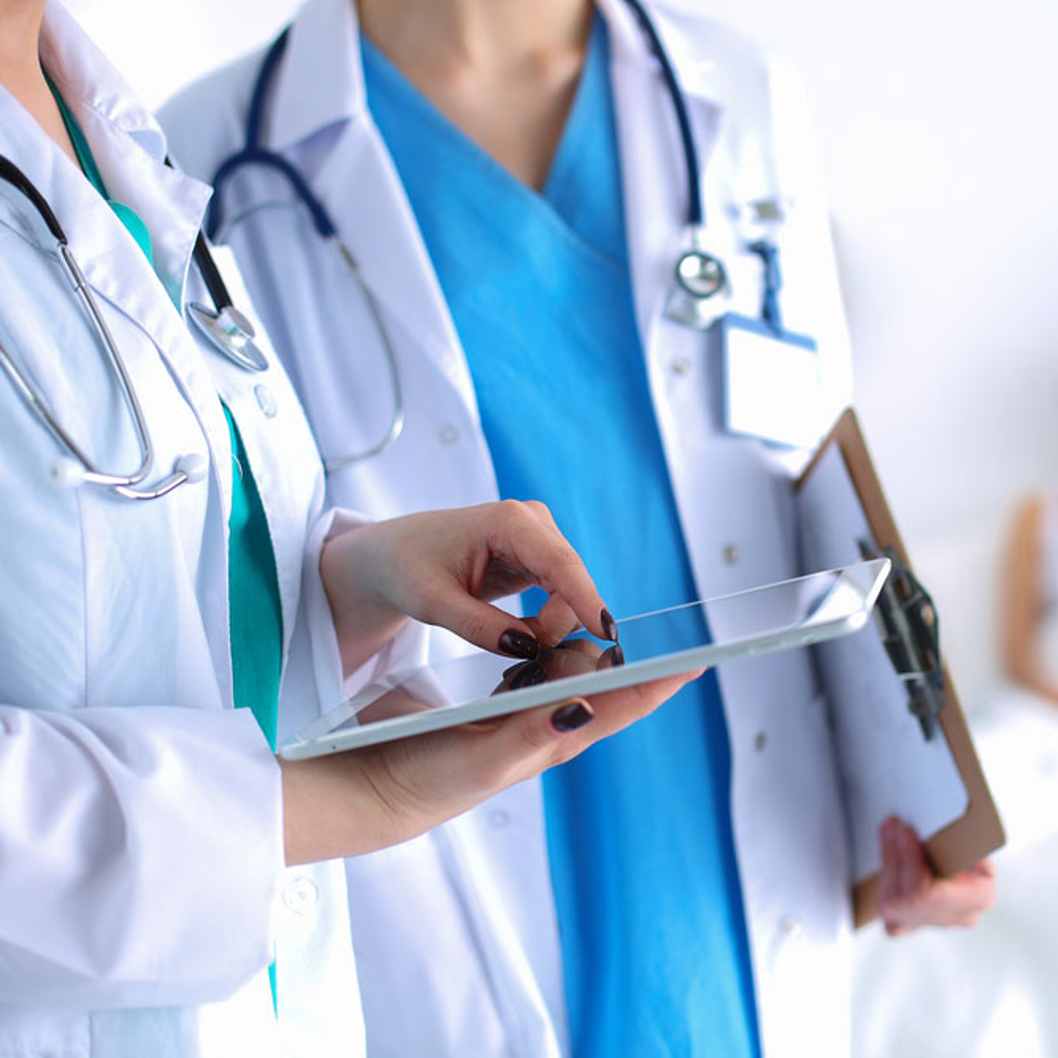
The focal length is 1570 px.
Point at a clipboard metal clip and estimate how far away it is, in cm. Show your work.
Location: (911, 638)
Edge pixels: (887, 548), (935, 735)
Apparent span = √((935 - 887)² + (735 - 548)²) = 193 px
Real span ≈ 9.2 cm
Depth = focal length · real span / apparent span = 1570 · 9.2 / 193 = 74.8 cm
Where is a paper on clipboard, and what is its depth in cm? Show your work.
Location: (877, 700)
Edge pixels: (839, 419), (939, 871)
Apparent span = √((939 - 839)² + (871 - 419)²) = 463 px
Real span ≈ 23.5 cm
Depth = focal length · real span / apparent span = 1570 · 23.5 / 463 = 79.7 cm
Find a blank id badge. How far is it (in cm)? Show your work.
Location: (770, 383)
Edge pixels: (736, 313), (801, 446)
Apparent span = √((801 - 736)² + (446 - 313)²) = 148 px
Real span ≈ 8.1 cm
Depth = focal length · real span / apparent span = 1570 · 8.1 / 148 = 85.9 cm
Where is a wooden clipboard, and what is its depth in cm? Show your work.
Location: (949, 717)
Edge pixels: (849, 408), (963, 870)
Apparent span = √((963 - 849)² + (870 - 408)²) = 476 px
Real span ≈ 22.8 cm
Depth = focal length · real span / apparent span = 1570 · 22.8 / 476 = 75.2 cm
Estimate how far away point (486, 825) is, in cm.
80.4
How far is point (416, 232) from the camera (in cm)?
85.5
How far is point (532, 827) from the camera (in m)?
0.797
